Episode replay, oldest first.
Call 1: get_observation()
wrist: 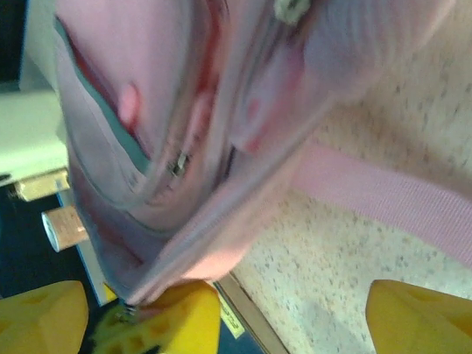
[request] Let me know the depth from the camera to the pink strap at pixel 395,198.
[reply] About 0.170 m
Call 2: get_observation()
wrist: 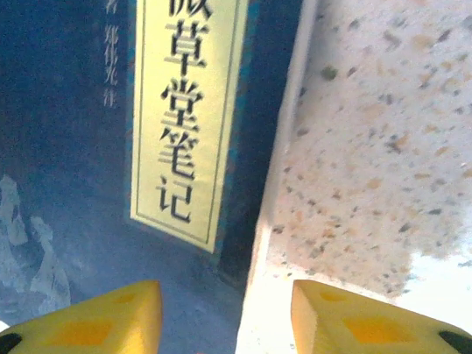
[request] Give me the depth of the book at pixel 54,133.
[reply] About 0.109 m
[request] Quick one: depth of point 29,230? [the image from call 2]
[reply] About 0.130 m
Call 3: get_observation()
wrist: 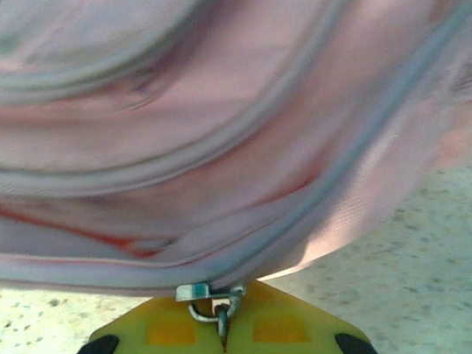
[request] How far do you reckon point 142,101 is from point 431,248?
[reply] About 0.138 m
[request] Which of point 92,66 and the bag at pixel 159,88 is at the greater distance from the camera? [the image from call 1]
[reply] Point 92,66
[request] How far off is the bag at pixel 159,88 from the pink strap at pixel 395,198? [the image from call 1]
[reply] About 0.126 m
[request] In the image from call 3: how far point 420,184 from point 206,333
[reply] About 0.136 m
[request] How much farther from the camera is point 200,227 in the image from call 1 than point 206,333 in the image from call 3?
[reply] 0.061 m
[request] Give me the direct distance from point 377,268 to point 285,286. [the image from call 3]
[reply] About 0.041 m
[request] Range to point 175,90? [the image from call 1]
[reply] About 0.151 m
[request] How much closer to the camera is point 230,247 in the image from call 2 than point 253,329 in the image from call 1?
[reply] 0.185 m
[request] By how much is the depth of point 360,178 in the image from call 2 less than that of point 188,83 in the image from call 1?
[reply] 0.057 m
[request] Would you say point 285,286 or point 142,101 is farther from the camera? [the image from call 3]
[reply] Point 285,286
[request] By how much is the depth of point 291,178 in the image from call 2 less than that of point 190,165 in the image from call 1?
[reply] 0.070 m
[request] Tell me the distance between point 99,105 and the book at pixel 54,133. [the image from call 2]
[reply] About 0.024 m
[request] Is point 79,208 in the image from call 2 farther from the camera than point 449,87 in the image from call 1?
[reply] Nope
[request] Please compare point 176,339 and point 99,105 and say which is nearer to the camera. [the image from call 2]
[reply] Point 99,105
